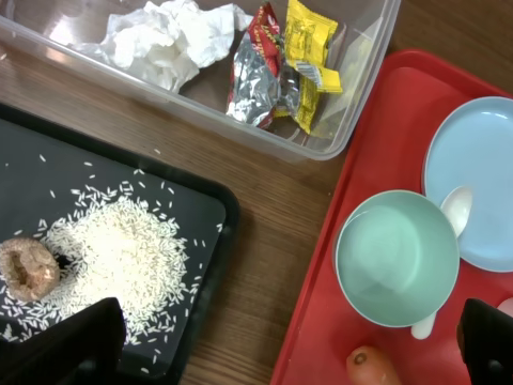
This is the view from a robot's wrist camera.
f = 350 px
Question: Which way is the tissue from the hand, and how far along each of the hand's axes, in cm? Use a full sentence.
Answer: In the tool frame, the tissue is offset from the fingertips by 9.6 cm left, 6.2 cm up and 21.8 cm forward.

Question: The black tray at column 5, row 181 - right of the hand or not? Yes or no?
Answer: no

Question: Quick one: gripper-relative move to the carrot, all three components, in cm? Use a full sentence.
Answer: In the tool frame, the carrot is offset from the fingertips by 7.1 cm right, 19.8 cm down and 14.0 cm forward.

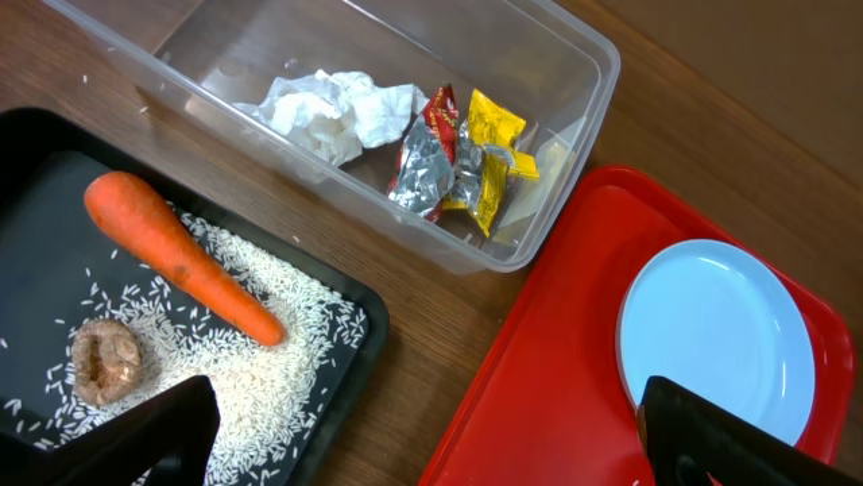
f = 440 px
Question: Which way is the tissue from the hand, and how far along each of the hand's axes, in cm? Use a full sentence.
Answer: In the tool frame, the tissue is offset from the fingertips by 6.0 cm left, 2.1 cm up and 22.5 cm forward.

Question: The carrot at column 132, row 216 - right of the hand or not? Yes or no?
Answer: no

